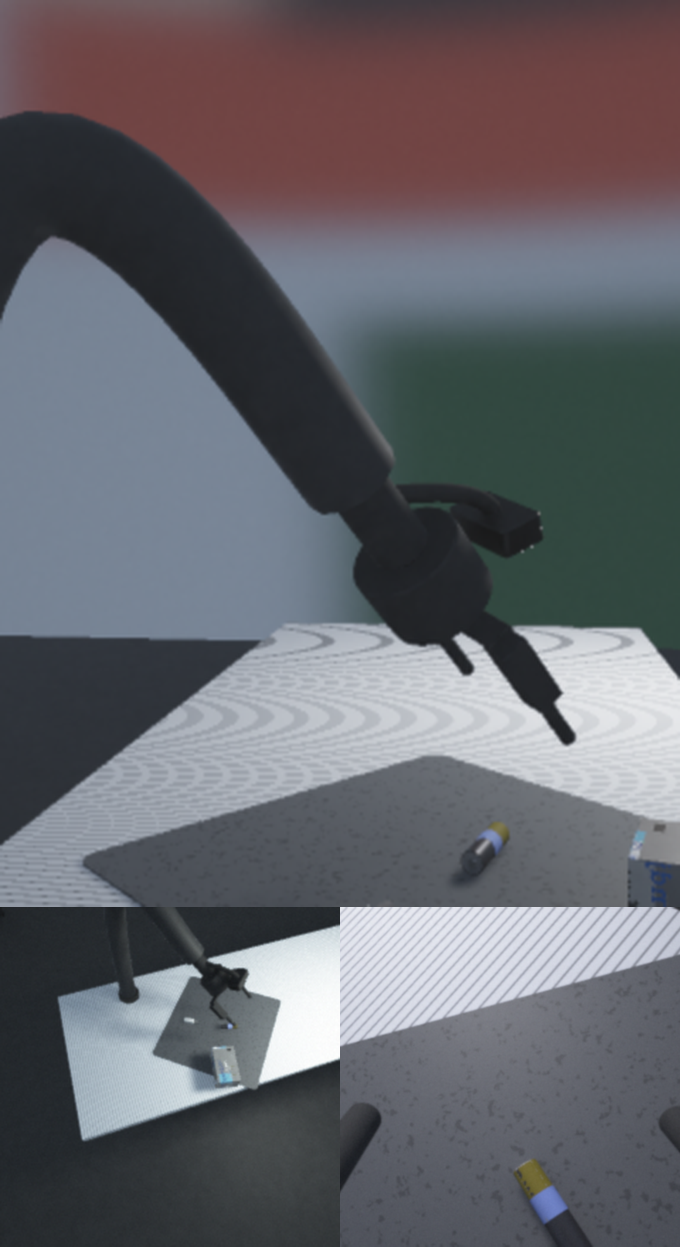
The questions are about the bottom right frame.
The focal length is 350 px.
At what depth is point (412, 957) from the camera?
0.342m

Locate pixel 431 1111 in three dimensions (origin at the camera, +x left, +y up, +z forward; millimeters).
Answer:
(62, -27, 276)

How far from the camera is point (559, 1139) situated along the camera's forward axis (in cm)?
24.9

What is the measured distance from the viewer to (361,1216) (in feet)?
0.843

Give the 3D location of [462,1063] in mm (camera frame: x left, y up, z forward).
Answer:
(39, 10, 285)

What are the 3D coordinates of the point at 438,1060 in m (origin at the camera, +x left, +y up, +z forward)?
(0.059, 0.014, 0.291)

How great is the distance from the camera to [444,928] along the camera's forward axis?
34.7cm

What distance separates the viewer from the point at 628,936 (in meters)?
0.299

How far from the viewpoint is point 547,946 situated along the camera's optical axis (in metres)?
0.313

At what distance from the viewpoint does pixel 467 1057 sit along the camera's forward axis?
28.6 cm

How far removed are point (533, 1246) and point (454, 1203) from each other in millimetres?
61

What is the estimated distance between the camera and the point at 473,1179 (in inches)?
9.85

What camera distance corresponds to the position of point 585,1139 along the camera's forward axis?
0.803 feet

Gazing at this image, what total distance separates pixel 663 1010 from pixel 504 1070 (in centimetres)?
12.7
